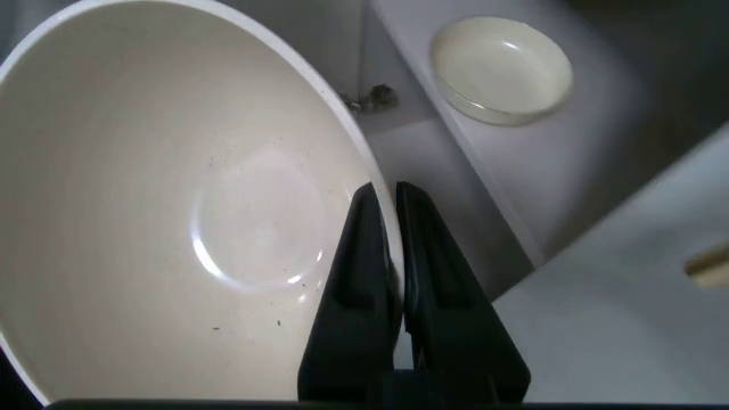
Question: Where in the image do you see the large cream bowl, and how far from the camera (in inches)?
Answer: (x=194, y=216), 6.6 inches

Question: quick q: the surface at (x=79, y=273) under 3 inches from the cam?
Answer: no

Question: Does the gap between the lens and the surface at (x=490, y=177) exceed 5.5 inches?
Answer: yes

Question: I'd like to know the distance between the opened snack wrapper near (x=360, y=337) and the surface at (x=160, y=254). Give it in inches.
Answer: no opened snack wrapper in this image

